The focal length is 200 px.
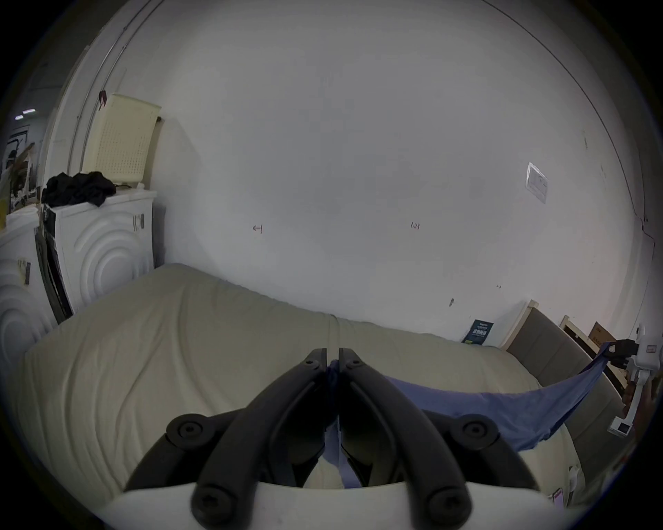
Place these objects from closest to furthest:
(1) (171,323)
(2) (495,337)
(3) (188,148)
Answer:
(1) (171,323)
(3) (188,148)
(2) (495,337)

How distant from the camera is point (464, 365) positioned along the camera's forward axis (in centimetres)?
66.6

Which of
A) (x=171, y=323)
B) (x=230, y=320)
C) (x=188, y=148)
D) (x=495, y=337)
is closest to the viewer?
(x=171, y=323)

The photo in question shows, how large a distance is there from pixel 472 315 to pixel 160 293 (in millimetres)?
1477

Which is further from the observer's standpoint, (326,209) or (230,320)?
(326,209)

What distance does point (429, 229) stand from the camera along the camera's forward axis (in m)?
0.761

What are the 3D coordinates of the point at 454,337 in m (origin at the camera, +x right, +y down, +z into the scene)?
(0.694, 0.407, 0.921)

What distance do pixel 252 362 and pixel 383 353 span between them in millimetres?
465

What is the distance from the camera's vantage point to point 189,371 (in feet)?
1.191

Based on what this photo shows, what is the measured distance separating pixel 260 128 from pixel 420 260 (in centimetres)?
91.0

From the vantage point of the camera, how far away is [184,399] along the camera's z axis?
28.9 centimetres

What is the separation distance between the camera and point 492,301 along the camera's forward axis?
0.839 m

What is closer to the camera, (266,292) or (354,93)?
(354,93)

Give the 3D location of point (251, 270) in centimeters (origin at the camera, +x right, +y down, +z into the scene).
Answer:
(-38.0, 2.4, 88.6)

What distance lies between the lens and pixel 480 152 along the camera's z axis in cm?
62.1

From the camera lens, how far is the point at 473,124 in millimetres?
580

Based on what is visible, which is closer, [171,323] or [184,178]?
[171,323]

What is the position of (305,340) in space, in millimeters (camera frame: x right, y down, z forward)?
(-91, 257, 638)

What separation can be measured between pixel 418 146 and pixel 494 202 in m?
0.457

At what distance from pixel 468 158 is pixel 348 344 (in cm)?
92.9

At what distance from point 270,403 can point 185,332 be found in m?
0.611

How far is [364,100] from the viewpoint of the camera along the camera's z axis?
61.3cm

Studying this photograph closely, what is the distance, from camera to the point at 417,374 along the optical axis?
1.934 ft
